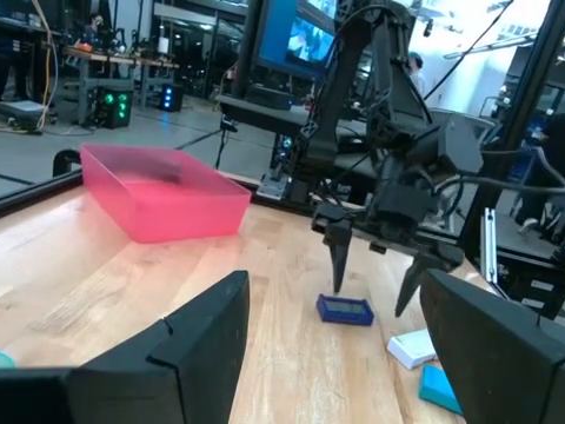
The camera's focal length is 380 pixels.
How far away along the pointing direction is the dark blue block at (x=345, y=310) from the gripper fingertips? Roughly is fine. 28 cm
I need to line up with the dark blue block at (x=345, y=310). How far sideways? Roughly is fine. right: 4 cm
